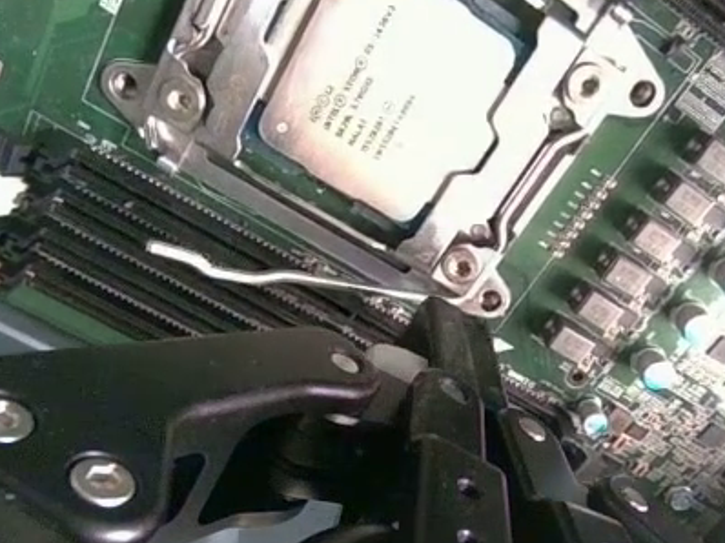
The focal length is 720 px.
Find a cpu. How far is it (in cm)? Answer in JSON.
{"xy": [398, 82], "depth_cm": 14.7}
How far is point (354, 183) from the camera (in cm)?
15.7
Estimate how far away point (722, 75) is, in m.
0.15
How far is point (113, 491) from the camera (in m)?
0.07
